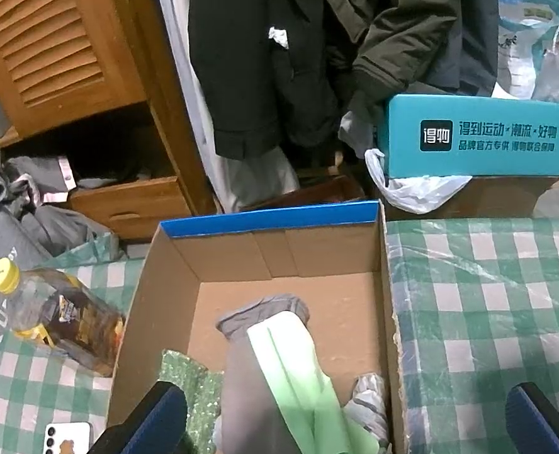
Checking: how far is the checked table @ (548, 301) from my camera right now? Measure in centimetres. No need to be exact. 36 cm
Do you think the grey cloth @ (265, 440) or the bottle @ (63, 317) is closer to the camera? the grey cloth
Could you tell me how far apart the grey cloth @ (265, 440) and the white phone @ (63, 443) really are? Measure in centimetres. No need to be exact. 28 cm
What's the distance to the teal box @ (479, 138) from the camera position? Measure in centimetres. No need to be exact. 54 cm
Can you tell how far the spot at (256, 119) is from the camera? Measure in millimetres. 614 mm
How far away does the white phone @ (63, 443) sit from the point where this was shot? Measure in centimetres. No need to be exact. 35 cm
